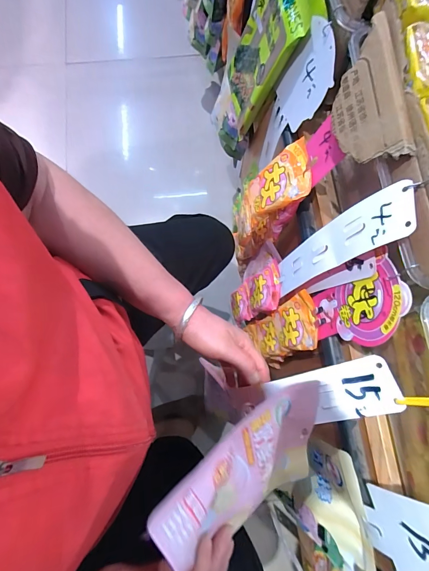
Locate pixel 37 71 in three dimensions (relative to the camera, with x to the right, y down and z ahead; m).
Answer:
(-0.649, -0.785, 1.181)

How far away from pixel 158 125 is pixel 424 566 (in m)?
1.29

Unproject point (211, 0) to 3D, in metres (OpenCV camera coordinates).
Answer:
(-0.006, -0.675, 0.764)

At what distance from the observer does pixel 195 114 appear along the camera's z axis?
3.947 feet

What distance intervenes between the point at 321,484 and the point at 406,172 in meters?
0.40

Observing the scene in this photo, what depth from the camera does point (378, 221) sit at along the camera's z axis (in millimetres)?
309

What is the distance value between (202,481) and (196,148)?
109.9 centimetres

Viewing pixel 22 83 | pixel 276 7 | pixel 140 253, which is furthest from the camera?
pixel 22 83

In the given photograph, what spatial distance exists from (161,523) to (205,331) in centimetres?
18.8

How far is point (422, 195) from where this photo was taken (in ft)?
0.94

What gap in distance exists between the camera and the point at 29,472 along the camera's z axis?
0.17 meters

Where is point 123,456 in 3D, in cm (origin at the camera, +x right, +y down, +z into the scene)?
(-6.1, 11.6, 21.8)

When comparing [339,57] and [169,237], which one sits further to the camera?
[169,237]

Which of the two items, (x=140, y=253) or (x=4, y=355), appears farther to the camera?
(x=140, y=253)

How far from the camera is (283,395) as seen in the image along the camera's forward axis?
326 mm

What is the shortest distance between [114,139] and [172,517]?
3.919 ft

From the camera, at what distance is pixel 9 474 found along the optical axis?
0.525 feet

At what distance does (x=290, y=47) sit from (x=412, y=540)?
569 mm

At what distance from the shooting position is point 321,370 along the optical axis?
0.34 metres

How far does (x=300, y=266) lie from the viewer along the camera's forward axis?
0.44 metres

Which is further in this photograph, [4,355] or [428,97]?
[428,97]

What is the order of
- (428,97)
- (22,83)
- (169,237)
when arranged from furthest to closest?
(22,83) > (169,237) > (428,97)

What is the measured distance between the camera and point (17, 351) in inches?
6.31
